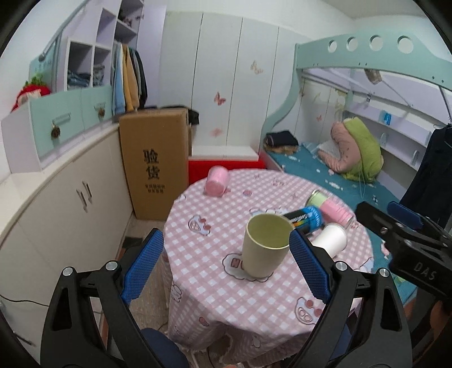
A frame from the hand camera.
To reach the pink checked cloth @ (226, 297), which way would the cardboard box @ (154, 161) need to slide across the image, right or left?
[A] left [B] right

B

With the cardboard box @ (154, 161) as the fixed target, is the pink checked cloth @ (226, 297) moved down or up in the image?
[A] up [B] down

A

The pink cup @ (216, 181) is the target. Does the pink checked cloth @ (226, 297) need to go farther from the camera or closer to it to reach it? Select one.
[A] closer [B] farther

B

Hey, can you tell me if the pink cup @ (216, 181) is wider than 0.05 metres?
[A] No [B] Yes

B

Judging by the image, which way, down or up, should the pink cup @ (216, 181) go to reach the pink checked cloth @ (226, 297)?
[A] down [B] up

A

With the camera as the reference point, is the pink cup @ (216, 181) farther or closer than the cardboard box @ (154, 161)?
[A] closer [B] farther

A

